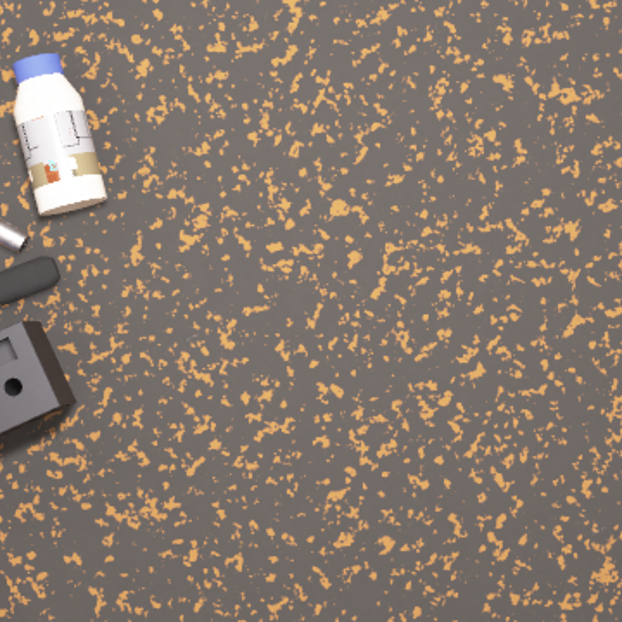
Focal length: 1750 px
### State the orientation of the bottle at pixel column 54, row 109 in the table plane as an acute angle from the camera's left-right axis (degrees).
about 75 degrees

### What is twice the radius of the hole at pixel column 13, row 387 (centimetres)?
about 1.1 centimeters

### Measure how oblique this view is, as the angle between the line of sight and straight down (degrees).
about 1 degree

